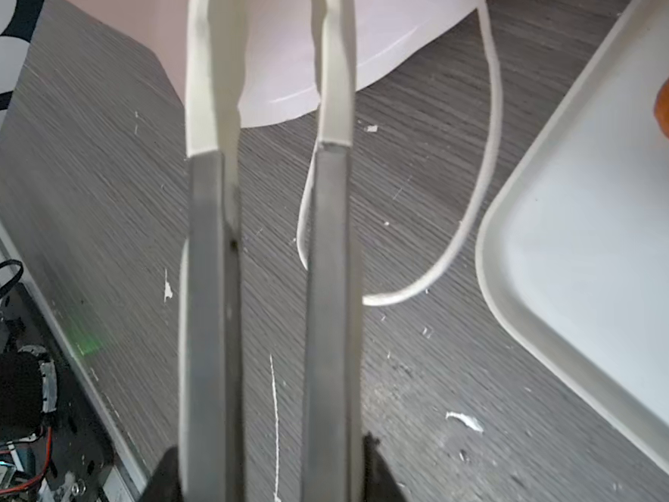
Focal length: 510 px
Report the depth value at the surface at (512, 437).
Answer:
Along the camera's viewing axis, the surface at (512, 437) is 22.9 cm out.
Distance of the surface at (144, 304) relative to the surface at (607, 300)?
Answer:
The distance from the surface at (607, 300) to the surface at (144, 304) is 28.1 cm.
camera to the surface at (46, 330) distance pls
Answer:
Measured from the camera, the surface at (46, 330) is 41.4 cm away.
Estimate the camera's range to the surface at (144, 304).
Answer:
From where the picture was taken, the surface at (144, 304) is about 35.7 cm away.
